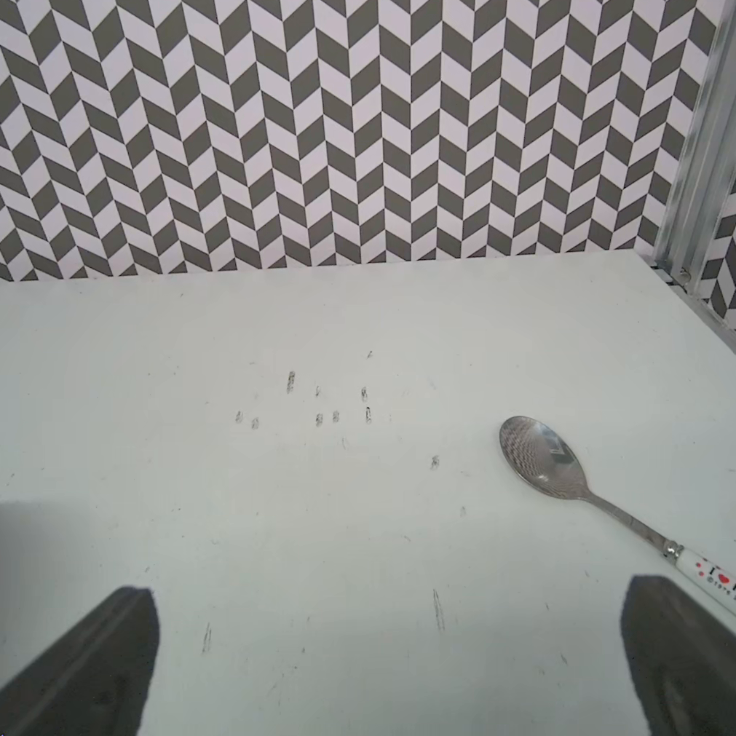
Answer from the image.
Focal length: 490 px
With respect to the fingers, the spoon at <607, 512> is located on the right.
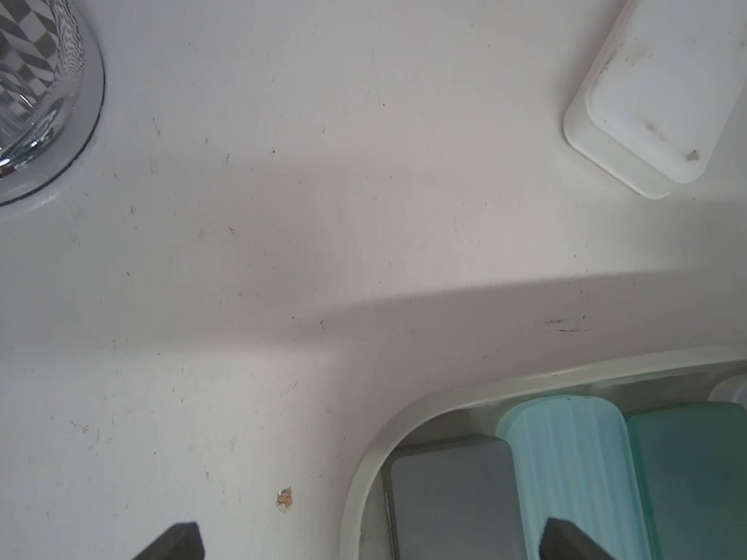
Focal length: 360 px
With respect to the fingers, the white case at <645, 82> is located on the right.
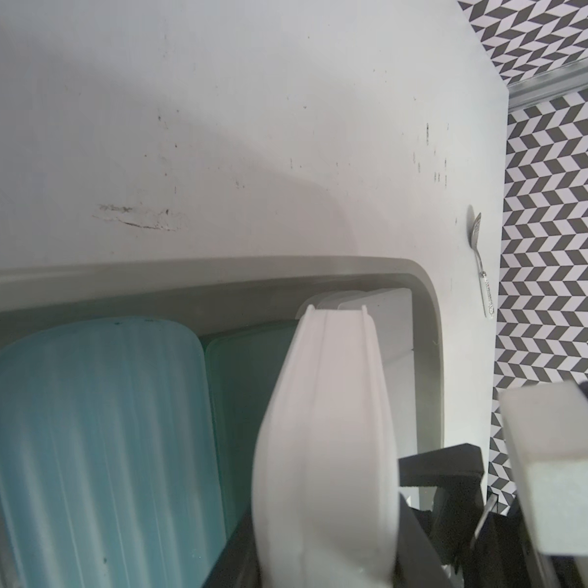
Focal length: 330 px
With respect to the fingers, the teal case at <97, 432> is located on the left.
